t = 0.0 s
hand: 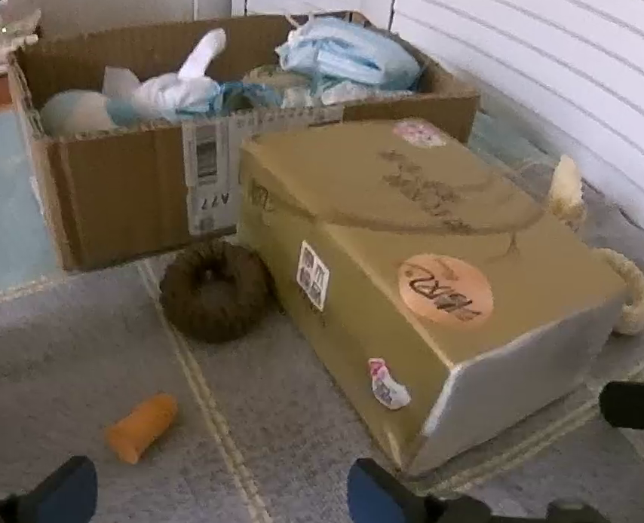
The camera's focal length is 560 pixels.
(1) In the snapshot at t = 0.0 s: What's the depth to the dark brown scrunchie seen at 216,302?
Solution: Estimated at 21.5 centimeters.
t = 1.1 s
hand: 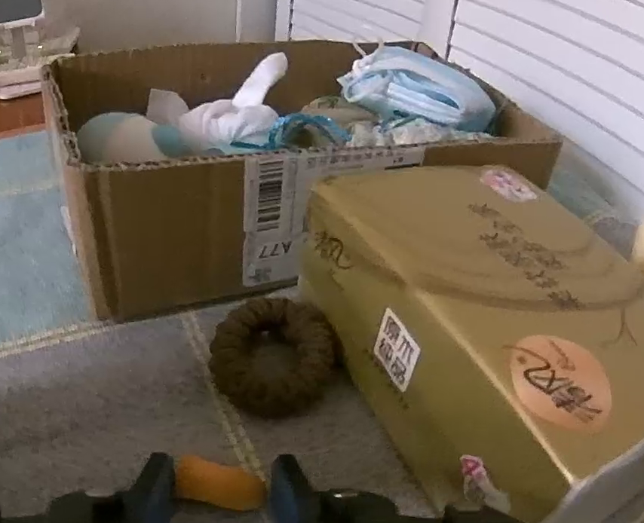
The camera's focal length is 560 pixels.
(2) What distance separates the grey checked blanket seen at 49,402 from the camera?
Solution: Roughly 17.2 centimeters from the viewpoint.
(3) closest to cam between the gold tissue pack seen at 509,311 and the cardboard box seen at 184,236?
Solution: The gold tissue pack is closer.
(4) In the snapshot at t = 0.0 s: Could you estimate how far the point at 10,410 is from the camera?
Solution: The point at 10,410 sits about 17.5 centimeters away.
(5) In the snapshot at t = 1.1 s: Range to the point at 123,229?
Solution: 18.1 centimeters.
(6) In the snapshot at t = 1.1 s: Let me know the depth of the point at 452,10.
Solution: Close to 49.0 centimeters.
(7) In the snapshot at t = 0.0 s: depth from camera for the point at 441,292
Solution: About 16.1 centimeters from the camera.
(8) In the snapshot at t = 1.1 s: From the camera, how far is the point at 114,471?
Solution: Approximately 15.5 centimeters.
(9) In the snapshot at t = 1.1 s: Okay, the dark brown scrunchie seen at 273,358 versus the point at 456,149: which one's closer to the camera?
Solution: The dark brown scrunchie seen at 273,358 is the nearer one.
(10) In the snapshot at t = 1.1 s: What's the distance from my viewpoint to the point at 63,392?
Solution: It's 17.7 centimeters away.
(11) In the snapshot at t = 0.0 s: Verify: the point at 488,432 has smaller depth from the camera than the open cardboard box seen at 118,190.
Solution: Yep
